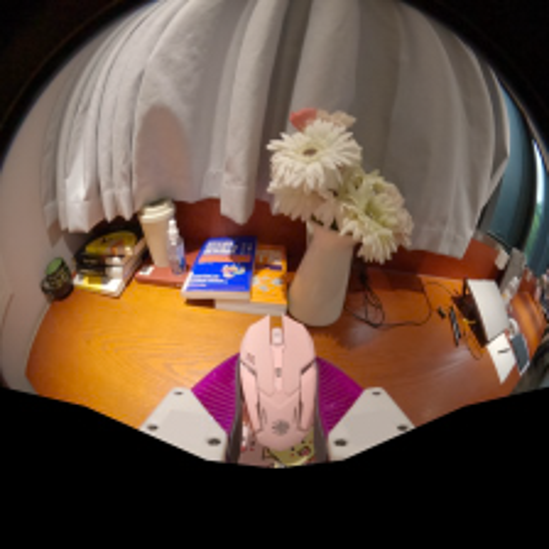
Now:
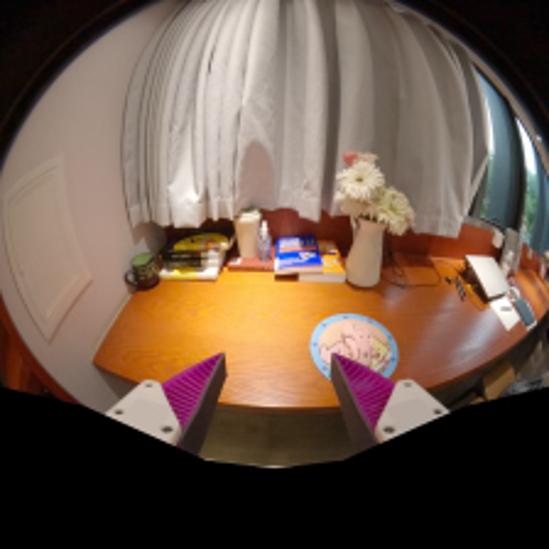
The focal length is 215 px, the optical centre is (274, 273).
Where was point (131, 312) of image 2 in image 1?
[46, 326]
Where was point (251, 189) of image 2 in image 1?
[156, 175]
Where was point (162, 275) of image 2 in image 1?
[75, 283]
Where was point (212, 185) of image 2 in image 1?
[102, 173]
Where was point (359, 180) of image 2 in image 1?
[308, 152]
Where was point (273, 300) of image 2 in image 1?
[173, 337]
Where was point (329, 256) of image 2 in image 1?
[270, 271]
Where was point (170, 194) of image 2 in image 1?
[66, 190]
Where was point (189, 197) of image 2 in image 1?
[79, 192]
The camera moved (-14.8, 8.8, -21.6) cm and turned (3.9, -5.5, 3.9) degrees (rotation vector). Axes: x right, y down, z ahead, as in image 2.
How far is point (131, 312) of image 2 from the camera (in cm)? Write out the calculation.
In image 1: (46, 326)
Lens distortion: too large to triangulate
Depth by eye ≈ 53.9 cm
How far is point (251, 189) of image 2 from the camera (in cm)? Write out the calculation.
In image 1: (156, 175)
Lens distortion: too large to triangulate
Depth by eye ≈ 61.0 cm
